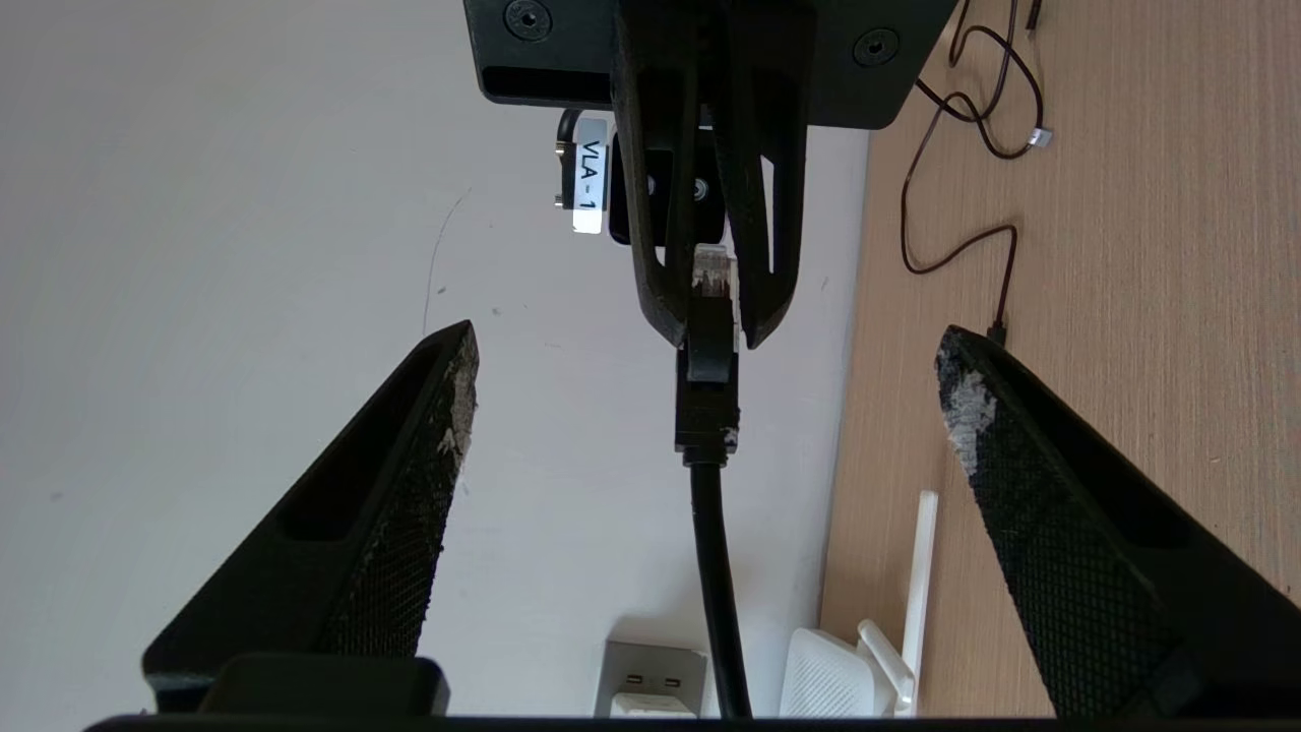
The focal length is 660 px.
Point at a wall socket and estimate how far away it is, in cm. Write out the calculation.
Location: (643, 669)
Edge pixels: (599, 678), (703, 689)
Size in pixels = √((703 − 599)² + (689 − 678)²) = 105 px
Actual size ≈ 8.6 cm
Distance = focal length × actual size / size in pixels = 660 × 8.6 / 105 = 54.1 cm
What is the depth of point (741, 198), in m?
0.128
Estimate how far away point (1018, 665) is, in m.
0.380
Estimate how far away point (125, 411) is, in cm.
50.1
